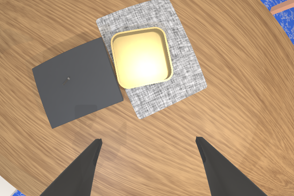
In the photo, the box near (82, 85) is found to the left of the gripper.
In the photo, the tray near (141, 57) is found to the left of the gripper.
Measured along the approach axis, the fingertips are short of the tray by 29.1 cm.
